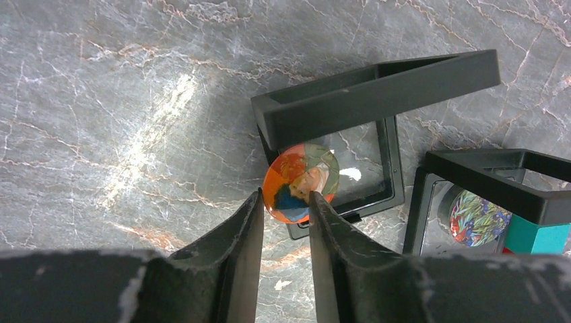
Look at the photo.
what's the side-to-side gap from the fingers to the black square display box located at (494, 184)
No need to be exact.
Right by 9cm
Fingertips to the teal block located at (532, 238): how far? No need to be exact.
16cm
